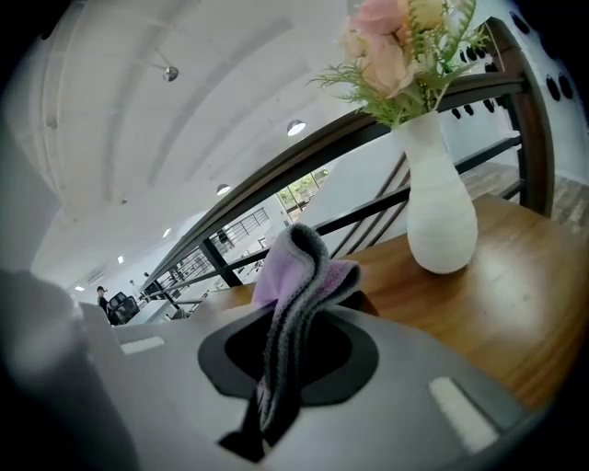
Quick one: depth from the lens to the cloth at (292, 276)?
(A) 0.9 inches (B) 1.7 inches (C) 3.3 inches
(C) 3.3 inches
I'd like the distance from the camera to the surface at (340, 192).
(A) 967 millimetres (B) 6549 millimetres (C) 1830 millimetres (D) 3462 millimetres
(C) 1830 millimetres
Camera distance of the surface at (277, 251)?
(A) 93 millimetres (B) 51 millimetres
(A) 93 millimetres
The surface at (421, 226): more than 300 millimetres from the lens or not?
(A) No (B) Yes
(A) No
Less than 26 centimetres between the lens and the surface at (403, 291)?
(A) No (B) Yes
(B) Yes
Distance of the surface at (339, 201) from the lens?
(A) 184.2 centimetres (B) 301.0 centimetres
(A) 184.2 centimetres
